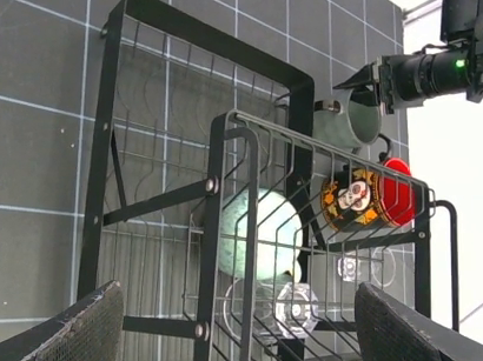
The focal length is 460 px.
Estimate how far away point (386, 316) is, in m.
0.117
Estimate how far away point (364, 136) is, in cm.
71.7
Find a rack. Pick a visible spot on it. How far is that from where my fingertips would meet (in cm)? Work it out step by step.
Where the fingertips would meet: pixel (238, 292), depth ≈ 14.9 cm
Rack: pixel (178, 86), depth ≈ 58.6 cm
Ahead = object depth - fingertip depth = 58.6 - 14.9 = 43.7 cm
Right of the fingertips ≈ -8.6 cm
Down from the fingertips ≈ -20.8 cm
Distance = sqrt(ahead^2 + right^2 + down^2) = sqrt(43.7^2 + (-8.6)^2 + (-20.8)^2) = 49.2 cm
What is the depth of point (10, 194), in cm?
44.7
